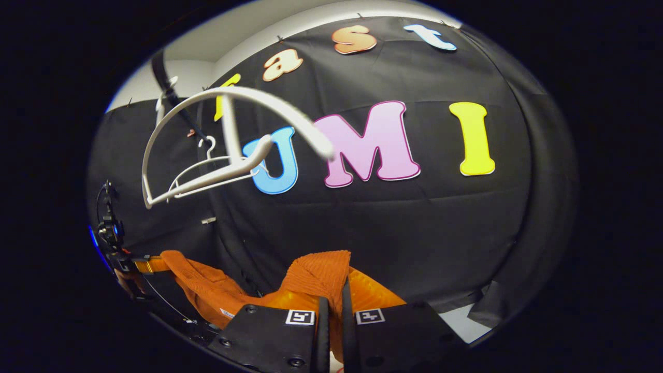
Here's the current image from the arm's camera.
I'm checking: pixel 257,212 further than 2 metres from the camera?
no
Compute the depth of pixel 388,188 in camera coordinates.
0.551 metres
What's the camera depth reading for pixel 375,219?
0.603 metres
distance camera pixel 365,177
0.573 metres
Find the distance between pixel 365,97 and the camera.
0.488 metres
